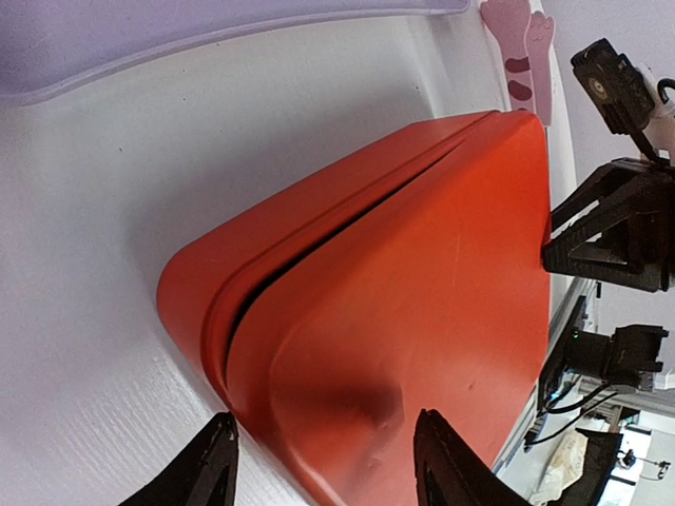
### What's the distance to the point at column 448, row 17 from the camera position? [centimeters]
21.2 cm

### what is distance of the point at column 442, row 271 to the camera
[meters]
0.105 m

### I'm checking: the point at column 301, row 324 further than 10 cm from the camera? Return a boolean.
False

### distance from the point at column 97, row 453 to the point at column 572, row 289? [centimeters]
59.4 cm

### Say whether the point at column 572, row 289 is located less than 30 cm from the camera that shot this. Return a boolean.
False

